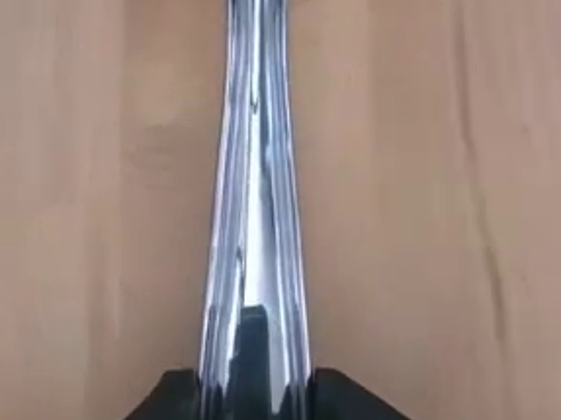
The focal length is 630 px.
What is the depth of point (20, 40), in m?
0.106
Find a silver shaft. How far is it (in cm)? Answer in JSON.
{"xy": [255, 335], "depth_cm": 9.5}
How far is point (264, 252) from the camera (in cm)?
9.7
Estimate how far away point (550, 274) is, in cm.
10.3
